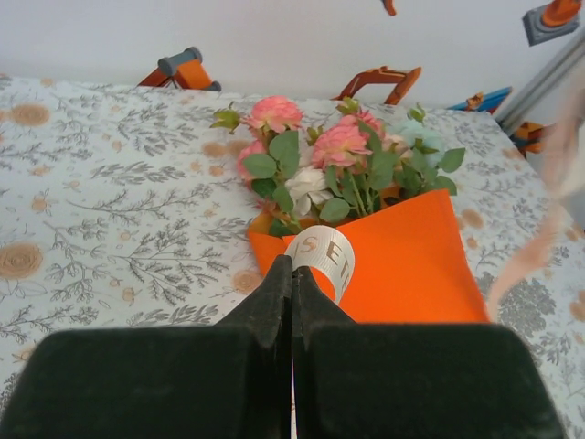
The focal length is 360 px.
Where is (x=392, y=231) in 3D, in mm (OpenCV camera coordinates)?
(126, 14, 434)

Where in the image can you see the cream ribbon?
(322, 254)

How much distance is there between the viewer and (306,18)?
0.528 m

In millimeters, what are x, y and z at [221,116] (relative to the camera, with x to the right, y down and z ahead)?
(-88, -136, 469)

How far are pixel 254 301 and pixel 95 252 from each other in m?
0.330

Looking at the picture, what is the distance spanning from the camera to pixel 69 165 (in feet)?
1.360

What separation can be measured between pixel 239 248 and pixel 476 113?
0.672m

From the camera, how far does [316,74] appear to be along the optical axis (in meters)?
0.617

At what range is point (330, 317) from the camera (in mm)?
85

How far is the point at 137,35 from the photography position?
0.483 meters

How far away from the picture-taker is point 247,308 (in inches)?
3.62

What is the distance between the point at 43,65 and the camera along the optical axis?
0.480m

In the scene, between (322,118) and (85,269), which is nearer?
(85,269)

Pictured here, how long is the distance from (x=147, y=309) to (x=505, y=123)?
88.2cm

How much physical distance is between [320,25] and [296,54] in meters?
0.056

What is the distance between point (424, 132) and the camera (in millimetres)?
548

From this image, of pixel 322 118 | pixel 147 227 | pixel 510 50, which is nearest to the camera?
pixel 147 227

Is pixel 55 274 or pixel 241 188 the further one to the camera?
pixel 241 188
